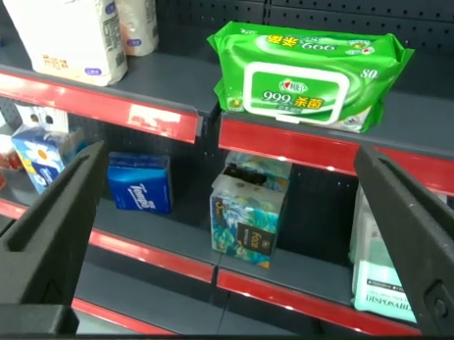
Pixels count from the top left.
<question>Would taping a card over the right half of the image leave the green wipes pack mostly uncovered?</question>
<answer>no</answer>
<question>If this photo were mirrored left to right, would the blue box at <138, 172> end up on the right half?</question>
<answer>yes</answer>
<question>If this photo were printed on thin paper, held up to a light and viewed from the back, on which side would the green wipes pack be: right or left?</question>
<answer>left</answer>
